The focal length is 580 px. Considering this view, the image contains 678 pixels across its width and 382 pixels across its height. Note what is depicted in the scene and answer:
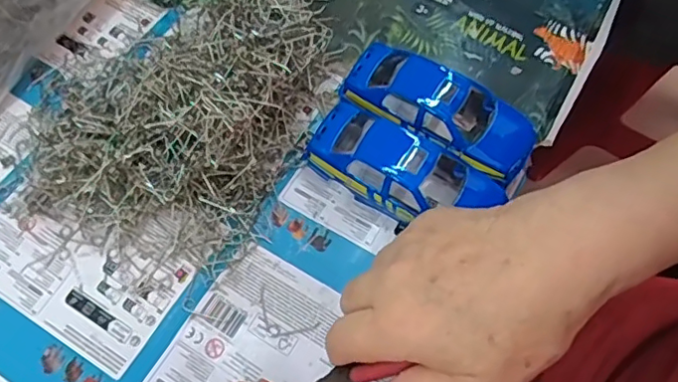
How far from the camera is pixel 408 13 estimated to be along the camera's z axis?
44.1 centimetres

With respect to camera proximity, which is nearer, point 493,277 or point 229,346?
point 493,277

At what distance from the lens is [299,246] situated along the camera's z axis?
364 millimetres

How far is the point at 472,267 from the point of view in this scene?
0.24 m

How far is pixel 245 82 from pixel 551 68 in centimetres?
22.9

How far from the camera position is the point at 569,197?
24.2 centimetres

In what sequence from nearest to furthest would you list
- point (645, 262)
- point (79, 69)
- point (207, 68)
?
1. point (645, 262)
2. point (207, 68)
3. point (79, 69)

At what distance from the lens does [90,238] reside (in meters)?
0.36

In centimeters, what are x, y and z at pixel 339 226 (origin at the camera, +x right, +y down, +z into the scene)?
(0.0, 2.3, 37.0)

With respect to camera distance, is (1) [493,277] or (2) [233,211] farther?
(2) [233,211]

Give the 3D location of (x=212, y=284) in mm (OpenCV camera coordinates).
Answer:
(-76, 56, 350)

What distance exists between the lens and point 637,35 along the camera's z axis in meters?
0.70

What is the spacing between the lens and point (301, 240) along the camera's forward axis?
0.37 m

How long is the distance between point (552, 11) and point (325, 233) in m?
0.25

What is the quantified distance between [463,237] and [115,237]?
221 millimetres

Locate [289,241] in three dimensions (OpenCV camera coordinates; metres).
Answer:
(-0.031, 0.032, 0.366)

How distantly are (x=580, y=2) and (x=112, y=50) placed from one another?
357 mm

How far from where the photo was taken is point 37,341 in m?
0.34

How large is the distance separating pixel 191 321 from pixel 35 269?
10.3 centimetres

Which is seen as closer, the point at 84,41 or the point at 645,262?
the point at 645,262

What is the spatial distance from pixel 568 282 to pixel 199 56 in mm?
265

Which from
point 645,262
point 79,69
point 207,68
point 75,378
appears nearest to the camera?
point 645,262

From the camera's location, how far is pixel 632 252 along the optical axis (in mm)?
226
